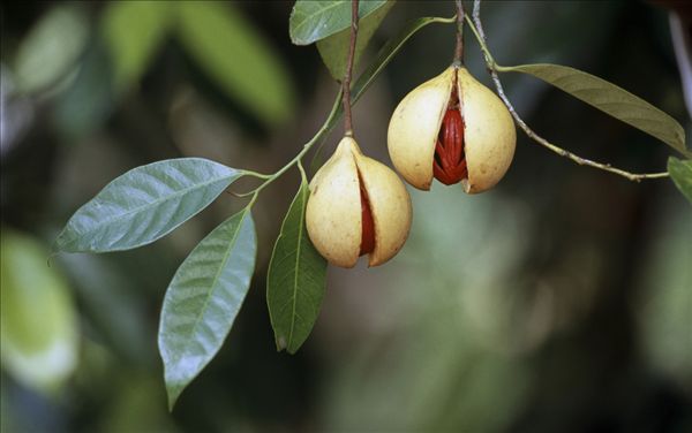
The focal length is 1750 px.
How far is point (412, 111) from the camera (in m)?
0.889
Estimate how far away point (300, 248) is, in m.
0.927
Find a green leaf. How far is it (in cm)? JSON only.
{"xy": [204, 301], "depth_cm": 89.1}
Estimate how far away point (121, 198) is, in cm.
92.7
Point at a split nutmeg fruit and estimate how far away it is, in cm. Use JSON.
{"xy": [356, 209], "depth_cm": 88.4}
